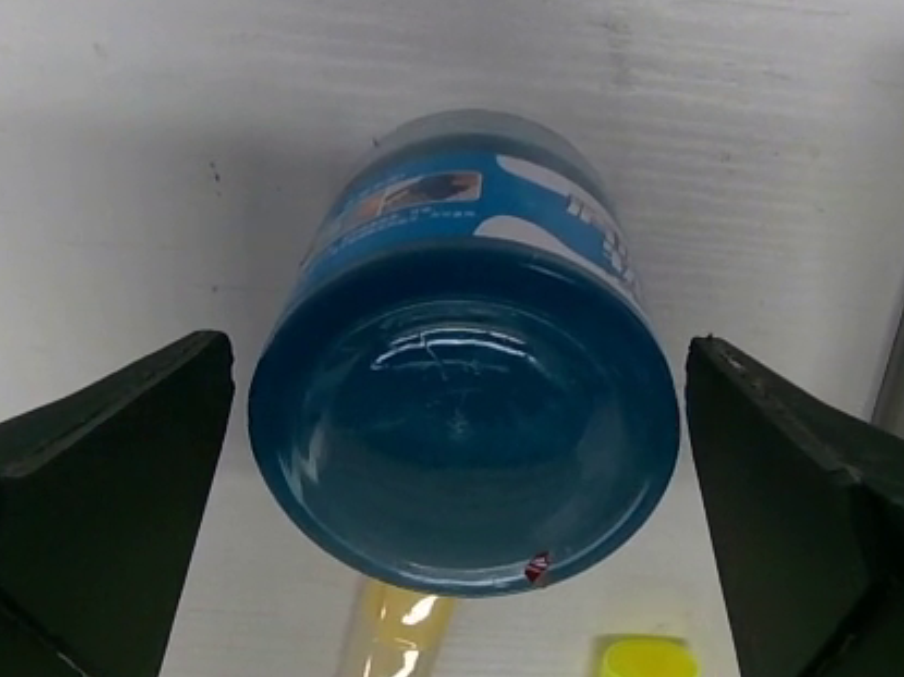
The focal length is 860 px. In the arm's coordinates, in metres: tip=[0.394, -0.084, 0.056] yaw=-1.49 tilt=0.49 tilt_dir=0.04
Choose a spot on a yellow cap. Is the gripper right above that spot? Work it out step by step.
Yellow cap: at (648, 675)
Where the gripper would land: (453, 354)
Offset right in the picture ≈ 0.050 m
Offset up in the picture ≈ -0.119 m
Picture right, in the arm's axes = (cos(yaw), sin(yaw)) = (cos(-1.49), sin(-1.49)) = (0.081, -0.997)
Picture up, in the arm's axes = (-sin(yaw), cos(yaw)) = (0.997, 0.081)
Move = offset right × picture right + offset up × picture up = 0.050 × (0.081, -0.997) + (-0.119) × (0.997, 0.081) = (-0.115, -0.059) m
Goal = tip + move = (0.394, -0.084) + (-0.115, -0.059) = (0.279, -0.143) m
Length of the move = √((-0.115)² + (-0.059)²) = 0.129 m
Lined up (within 0.02 m)? 0.129 ≥ 0.02, so no
